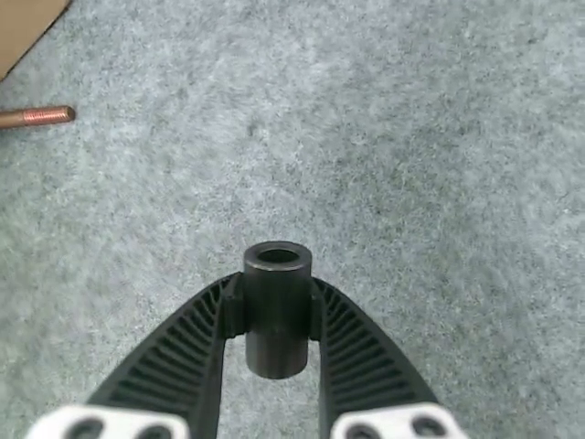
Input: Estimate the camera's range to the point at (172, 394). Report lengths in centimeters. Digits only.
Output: 8
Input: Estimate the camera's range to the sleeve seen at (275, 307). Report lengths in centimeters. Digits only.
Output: 12
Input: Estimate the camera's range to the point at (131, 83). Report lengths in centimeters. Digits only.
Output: 25
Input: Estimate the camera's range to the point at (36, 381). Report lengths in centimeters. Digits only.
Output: 23
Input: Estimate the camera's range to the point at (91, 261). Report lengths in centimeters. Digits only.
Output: 24
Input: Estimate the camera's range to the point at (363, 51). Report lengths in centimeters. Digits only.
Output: 22
